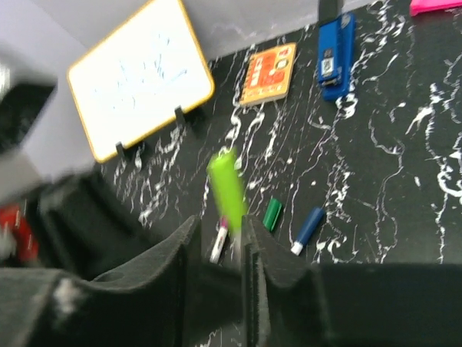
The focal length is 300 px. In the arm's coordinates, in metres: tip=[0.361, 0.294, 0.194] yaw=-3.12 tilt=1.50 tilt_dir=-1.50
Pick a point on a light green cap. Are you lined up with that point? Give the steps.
Light green cap: pixel (227, 188)
Spot straight below the gripper: (225, 224)
Offset right in the picture ≈ 0.009 m
Offset up in the picture ≈ 0.011 m
Picture right, in the arm's axes = (cos(yaw), sin(yaw)) = (cos(-3.12), sin(-3.12)) = (-1.000, -0.022)
Picture up, in the arm's axes = (-sin(yaw), cos(yaw)) = (0.022, -1.000)
Move = offset right × picture right + offset up × picture up = 0.009 × (-1.000, -0.022) + 0.011 × (0.022, -1.000) = (-0.009, -0.011) m
Target = tip + move = (0.361, 0.294) + (-0.009, -0.011) = (0.352, 0.283) m
Length of the move = √((-0.009)² + (-0.011)²) = 0.014 m
Lined up (within 0.02 m)? 0.014 < 0.02, so yes
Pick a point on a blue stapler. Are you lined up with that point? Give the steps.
Blue stapler: pixel (337, 26)
Spot straight below the gripper: (225, 224)
Offset right in the picture ≈ 0.081 m
Offset up in the picture ≈ 0.300 m
Picture right, in the arm's axes = (cos(yaw), sin(yaw)) = (cos(-3.12), sin(-3.12)) = (-1.000, -0.022)
Picture up, in the arm's axes = (-sin(yaw), cos(yaw)) = (0.022, -1.000)
Move = offset right × picture right + offset up × picture up = 0.081 × (-1.000, -0.022) + 0.300 × (0.022, -1.000) = (-0.074, -0.302) m
Target = tip + move = (0.361, 0.294) + (-0.074, -0.302) = (0.287, -0.008) m
Length of the move = √((-0.074)² + (-0.302)²) = 0.311 m
Lined up (within 0.02 m)? 0.311 ≥ 0.02, so no
